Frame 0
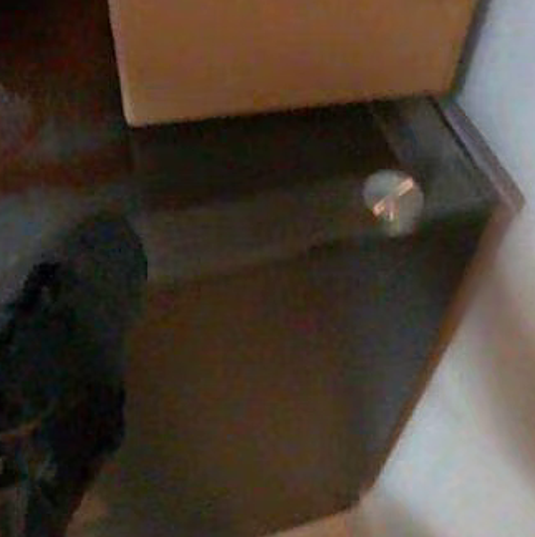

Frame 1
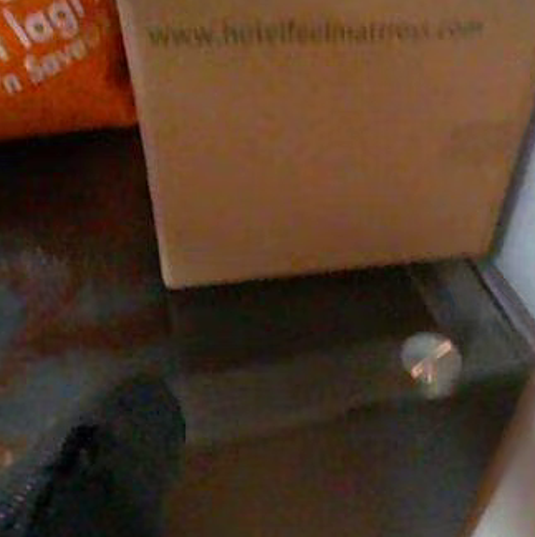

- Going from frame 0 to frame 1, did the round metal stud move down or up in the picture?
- Down
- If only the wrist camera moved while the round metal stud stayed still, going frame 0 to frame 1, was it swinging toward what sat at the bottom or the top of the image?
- The top
